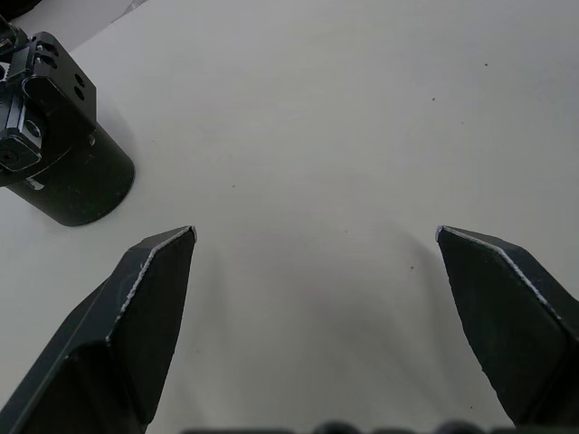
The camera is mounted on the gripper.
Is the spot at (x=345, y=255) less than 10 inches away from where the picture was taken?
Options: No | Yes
Yes
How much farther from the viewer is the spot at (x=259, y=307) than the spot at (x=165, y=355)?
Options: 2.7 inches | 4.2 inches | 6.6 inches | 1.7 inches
1.7 inches
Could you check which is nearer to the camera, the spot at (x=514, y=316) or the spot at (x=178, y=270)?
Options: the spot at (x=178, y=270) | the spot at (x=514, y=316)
the spot at (x=514, y=316)
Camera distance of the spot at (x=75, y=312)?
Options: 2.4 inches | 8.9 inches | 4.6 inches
2.4 inches
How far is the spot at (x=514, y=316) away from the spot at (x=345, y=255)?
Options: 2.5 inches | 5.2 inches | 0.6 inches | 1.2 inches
2.5 inches
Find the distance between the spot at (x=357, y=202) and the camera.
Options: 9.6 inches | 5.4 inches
5.4 inches
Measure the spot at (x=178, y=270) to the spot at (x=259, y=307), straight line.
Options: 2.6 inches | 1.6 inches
1.6 inches
